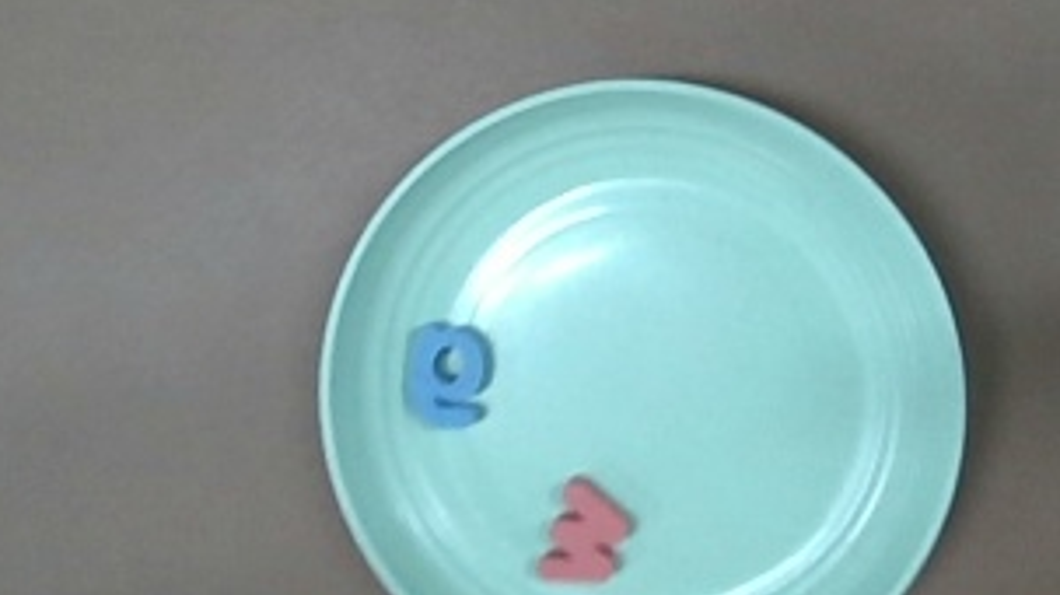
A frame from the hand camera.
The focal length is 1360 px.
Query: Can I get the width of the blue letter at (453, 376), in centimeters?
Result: 2.9 cm.
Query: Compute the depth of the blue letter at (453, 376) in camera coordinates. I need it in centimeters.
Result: 44.6 cm.
